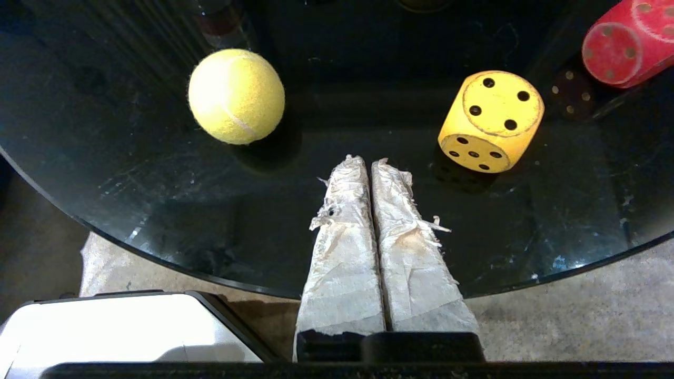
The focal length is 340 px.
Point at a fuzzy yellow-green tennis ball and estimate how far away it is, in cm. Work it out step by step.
Pixel: (235, 92)
Opposite edges: (216, 51), (255, 140)
Apparent size = √((255 - 216)² + (140 - 51)²) = 97 px
Physical size ≈ 6.2 cm
Depth = focal length × physical size / apparent size = 340 × 6.2 / 97 = 21.7 cm
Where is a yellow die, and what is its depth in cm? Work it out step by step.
Pixel: (497, 109)
Opposite edges: (470, 168), (514, 75)
Apparent size = √((514 - 470)² + (168 - 75)²) = 103 px
Physical size ≈ 6.3 cm
Depth = focal length × physical size / apparent size = 340 × 6.3 / 103 = 20.8 cm
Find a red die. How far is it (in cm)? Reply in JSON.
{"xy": [628, 43], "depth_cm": 21.9}
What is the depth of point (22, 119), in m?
0.30
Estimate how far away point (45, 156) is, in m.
0.28
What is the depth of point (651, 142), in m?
0.23
